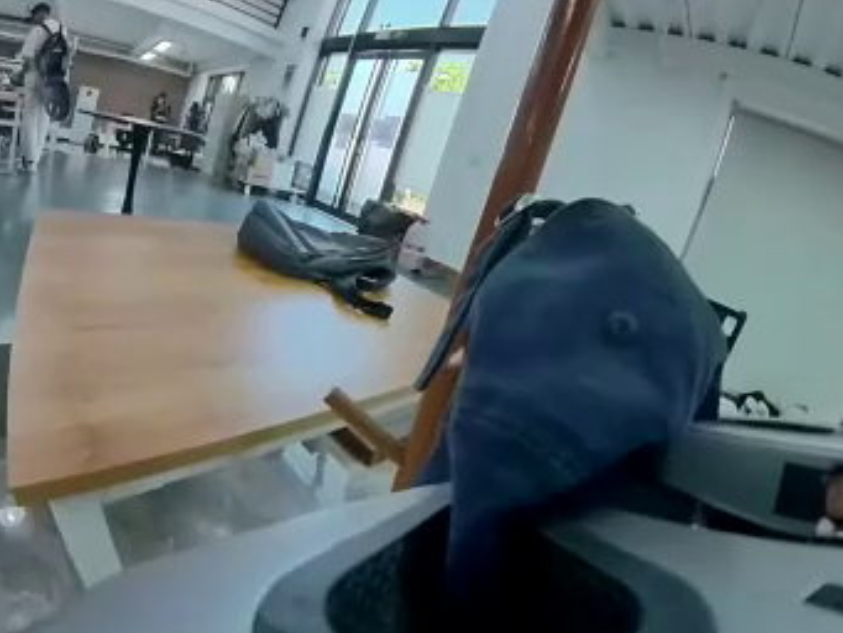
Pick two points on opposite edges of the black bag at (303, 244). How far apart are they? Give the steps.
Actual size: about 43.9 cm
Edges: (244, 217), (388, 284)
Size in the image = sqrt((388 - 244)^2 + (284 - 217)^2) = 159 px
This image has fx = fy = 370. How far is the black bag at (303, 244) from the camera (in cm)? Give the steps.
Depth = focal length * actual size / size in the image = 370 * 43.9 / 159 = 102.2 cm
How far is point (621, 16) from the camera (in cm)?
244.2
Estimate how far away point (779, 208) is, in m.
2.310
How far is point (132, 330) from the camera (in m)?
0.434
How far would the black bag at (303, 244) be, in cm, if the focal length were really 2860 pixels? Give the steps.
Depth = focal length * actual size / size in the image = 2860 * 43.9 / 159 = 789.6 cm
